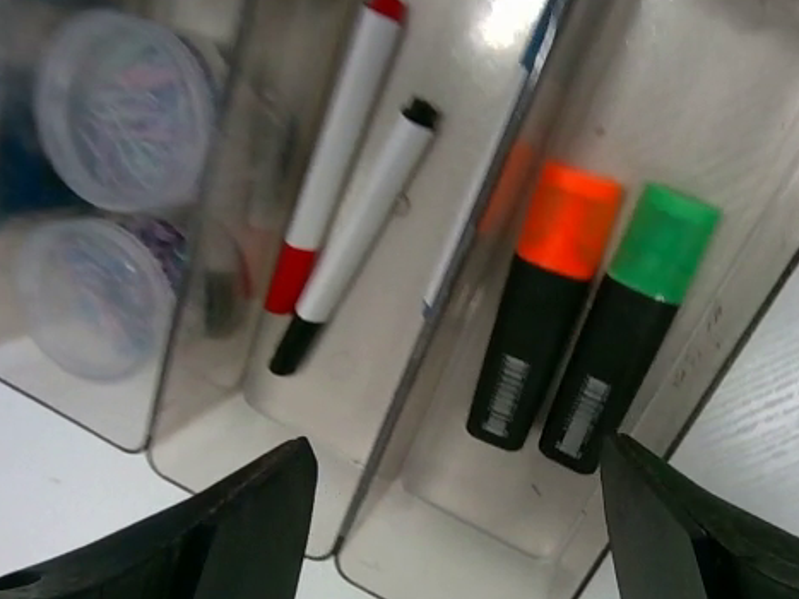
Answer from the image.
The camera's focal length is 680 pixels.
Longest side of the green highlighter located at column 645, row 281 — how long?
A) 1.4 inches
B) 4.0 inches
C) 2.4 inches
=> B
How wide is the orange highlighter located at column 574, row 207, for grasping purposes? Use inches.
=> 1.0 inches
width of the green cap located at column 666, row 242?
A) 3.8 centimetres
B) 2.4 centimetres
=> B
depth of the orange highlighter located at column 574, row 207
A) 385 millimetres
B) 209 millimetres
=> B
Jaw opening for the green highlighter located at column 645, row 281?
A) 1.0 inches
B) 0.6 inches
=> A
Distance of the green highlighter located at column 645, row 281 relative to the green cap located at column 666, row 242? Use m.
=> 0.014 metres
